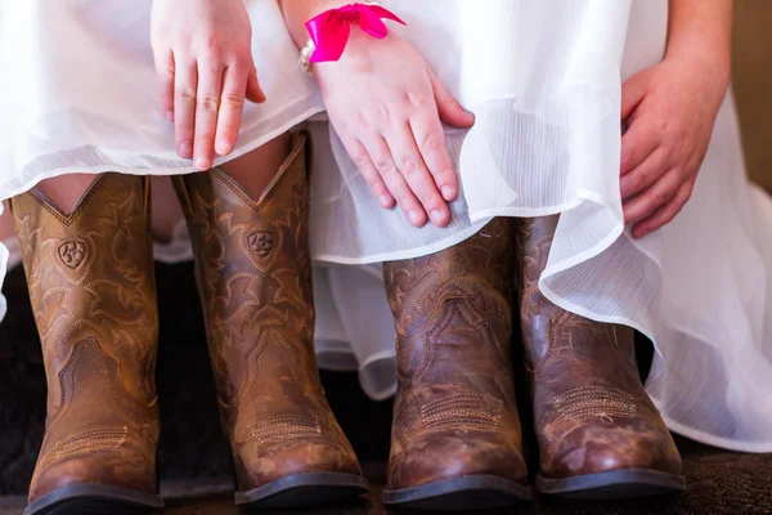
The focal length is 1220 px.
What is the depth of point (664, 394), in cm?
90.7
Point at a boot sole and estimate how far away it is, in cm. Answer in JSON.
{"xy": [613, 484], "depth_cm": 73.8}
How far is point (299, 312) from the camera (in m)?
0.868
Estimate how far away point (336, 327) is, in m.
1.005
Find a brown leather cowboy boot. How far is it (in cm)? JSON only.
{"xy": [266, 336], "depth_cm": 84.7}
